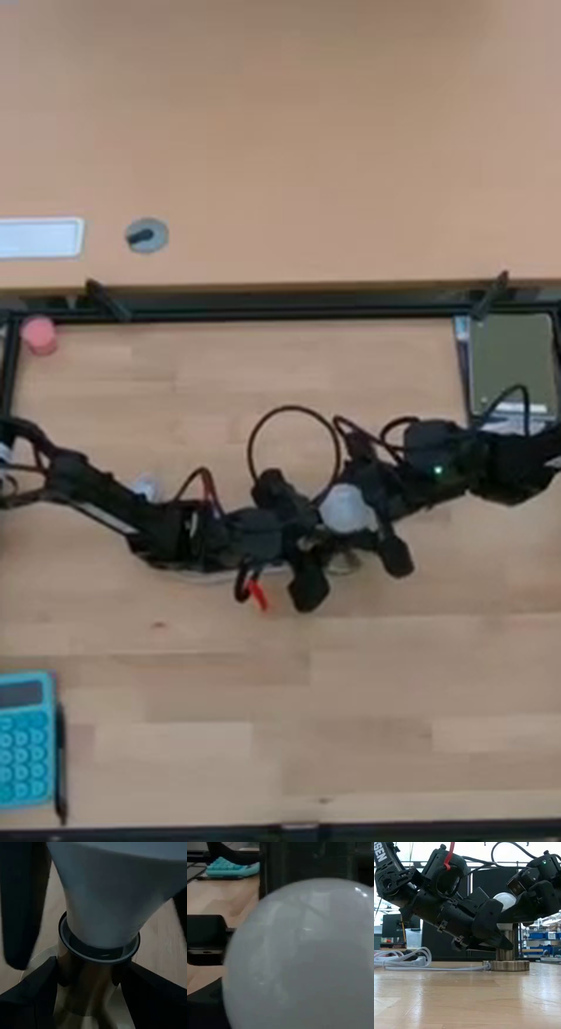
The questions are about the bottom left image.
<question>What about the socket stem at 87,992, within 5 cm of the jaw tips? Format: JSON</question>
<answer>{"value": true}</answer>
